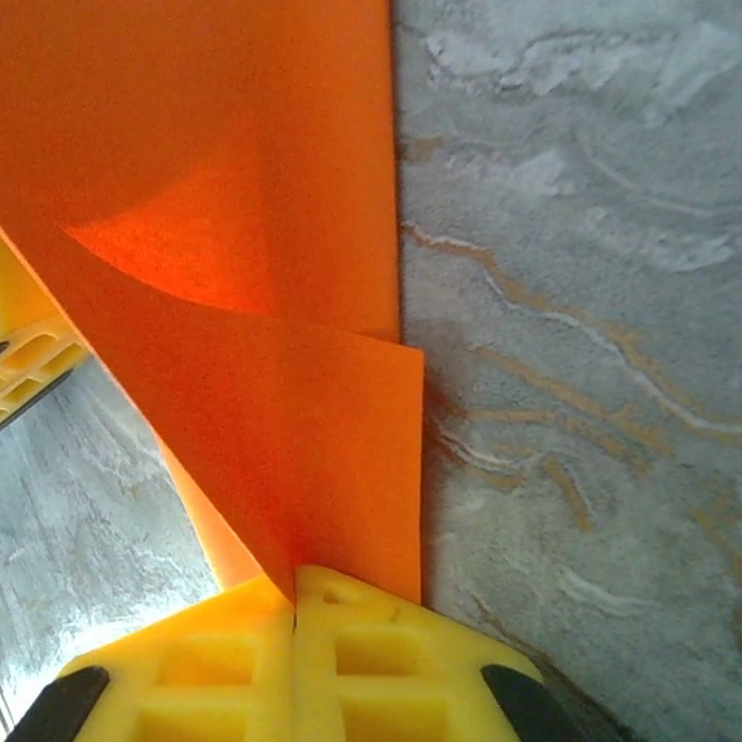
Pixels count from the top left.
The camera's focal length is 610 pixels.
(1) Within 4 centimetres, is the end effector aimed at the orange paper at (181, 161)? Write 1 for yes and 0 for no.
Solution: 0
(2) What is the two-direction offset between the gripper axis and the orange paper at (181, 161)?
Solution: 1.7 centimetres left; 6.2 centimetres up
